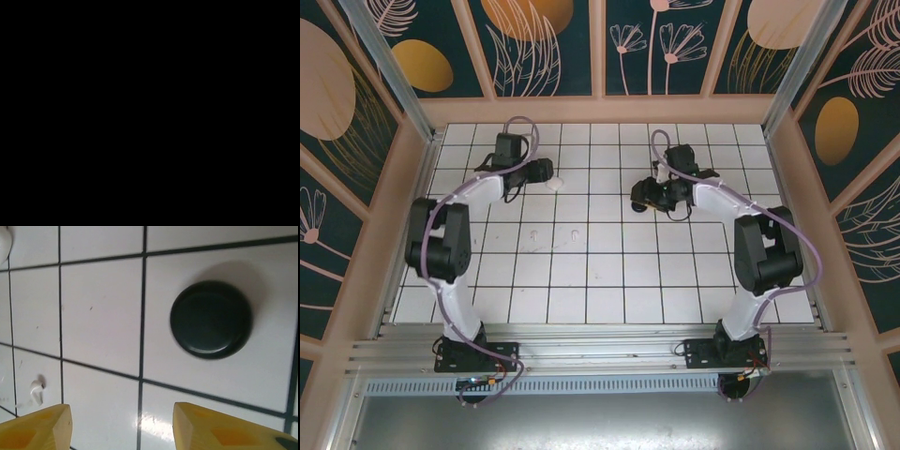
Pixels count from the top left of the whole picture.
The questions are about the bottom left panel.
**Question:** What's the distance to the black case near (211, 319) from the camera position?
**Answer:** ~13.5 cm

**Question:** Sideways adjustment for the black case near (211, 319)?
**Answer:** 5.4 cm right

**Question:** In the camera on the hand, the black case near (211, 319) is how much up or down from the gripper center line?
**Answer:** 1.8 cm up

